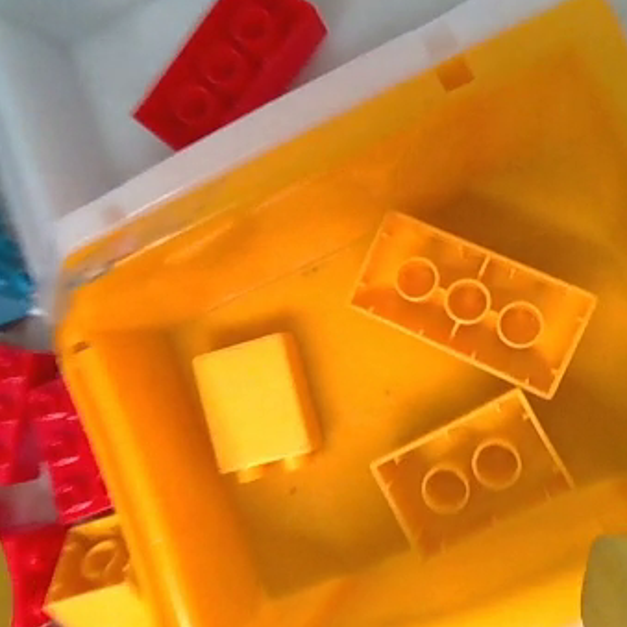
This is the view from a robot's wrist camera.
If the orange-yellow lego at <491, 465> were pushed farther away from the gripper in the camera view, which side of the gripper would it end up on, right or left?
right
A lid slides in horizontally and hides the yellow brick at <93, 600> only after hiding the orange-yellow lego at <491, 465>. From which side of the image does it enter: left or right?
right
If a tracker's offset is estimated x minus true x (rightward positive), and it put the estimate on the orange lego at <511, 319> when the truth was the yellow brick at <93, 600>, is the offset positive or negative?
positive
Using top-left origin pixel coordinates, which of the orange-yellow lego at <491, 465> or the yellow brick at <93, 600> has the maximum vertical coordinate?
the yellow brick
